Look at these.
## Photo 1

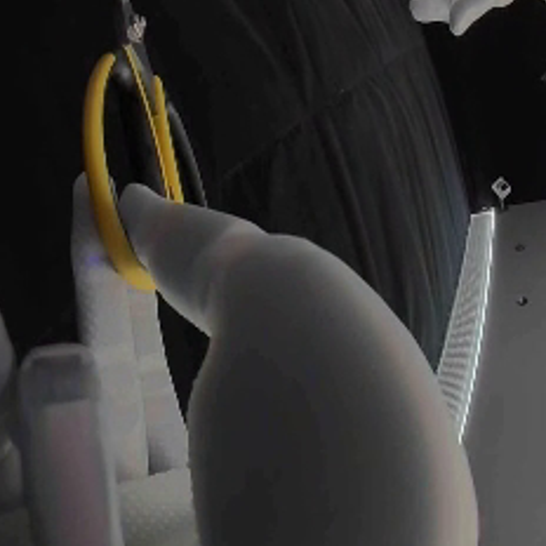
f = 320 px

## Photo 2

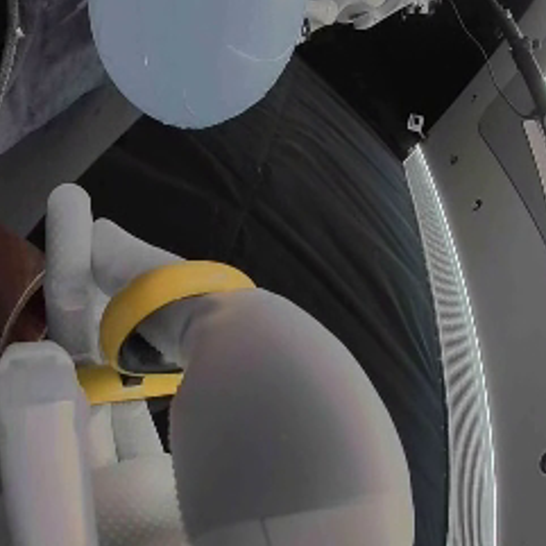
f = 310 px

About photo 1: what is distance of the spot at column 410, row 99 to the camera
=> 171.7 cm
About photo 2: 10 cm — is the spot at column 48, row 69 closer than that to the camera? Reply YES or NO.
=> NO
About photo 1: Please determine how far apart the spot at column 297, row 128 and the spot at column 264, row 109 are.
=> 13.5 cm
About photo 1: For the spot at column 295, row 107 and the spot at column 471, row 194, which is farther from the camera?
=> the spot at column 471, row 194
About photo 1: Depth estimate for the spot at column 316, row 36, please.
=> 105.3 cm
